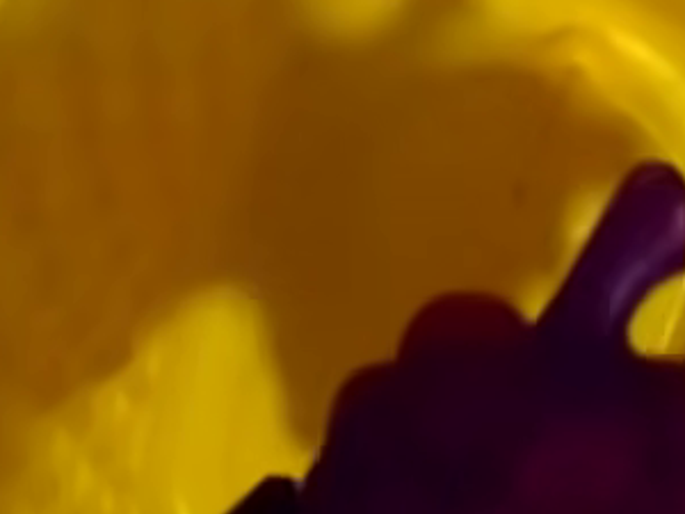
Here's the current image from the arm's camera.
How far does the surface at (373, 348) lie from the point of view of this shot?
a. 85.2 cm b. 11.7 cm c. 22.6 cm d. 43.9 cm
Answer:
c
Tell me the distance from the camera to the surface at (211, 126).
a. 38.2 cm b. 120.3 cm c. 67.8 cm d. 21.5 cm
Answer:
d
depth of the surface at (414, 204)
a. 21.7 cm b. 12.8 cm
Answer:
a
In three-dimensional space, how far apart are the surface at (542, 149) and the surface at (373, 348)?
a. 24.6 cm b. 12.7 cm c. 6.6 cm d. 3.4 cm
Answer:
c
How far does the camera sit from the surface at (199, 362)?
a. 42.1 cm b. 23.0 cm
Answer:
b
